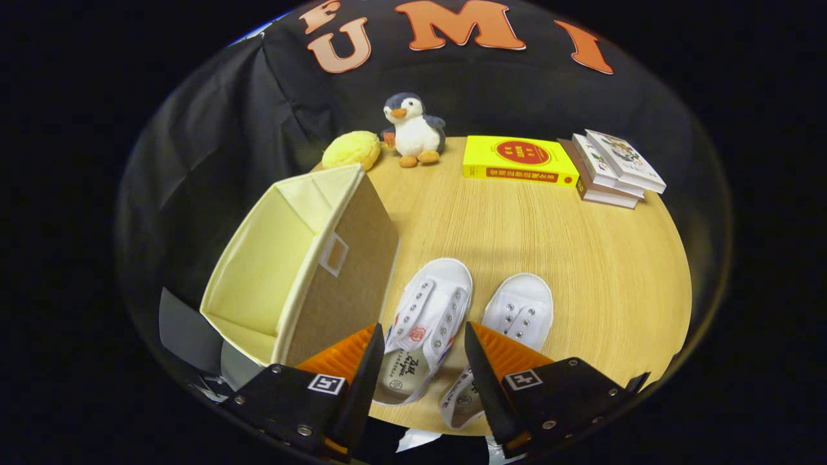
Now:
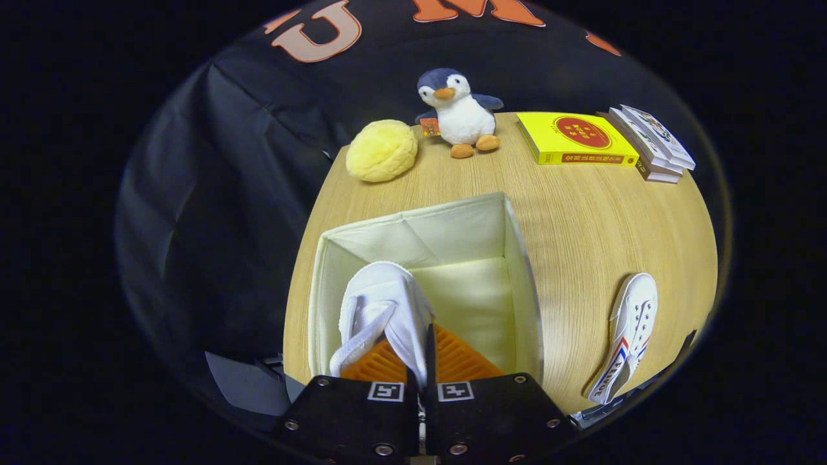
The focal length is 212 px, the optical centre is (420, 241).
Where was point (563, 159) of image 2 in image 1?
[488, 173]
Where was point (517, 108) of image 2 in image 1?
[485, 136]
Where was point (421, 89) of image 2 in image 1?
[385, 108]
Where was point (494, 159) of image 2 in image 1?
[430, 171]
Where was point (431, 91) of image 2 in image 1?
[389, 110]
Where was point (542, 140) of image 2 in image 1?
[472, 156]
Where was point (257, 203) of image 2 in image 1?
[255, 179]
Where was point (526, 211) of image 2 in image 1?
[431, 208]
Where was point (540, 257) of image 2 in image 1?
[424, 243]
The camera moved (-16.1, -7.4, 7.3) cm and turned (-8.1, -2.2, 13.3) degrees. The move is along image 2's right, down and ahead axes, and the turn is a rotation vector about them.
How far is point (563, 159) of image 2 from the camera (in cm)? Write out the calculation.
Match in image 1: (488, 173)
Lens distortion: too large to triangulate
Depth ≈ 30.9 cm
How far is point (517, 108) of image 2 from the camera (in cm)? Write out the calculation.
Match in image 1: (485, 136)
Lens distortion: too large to triangulate
Depth ≈ 46.8 cm
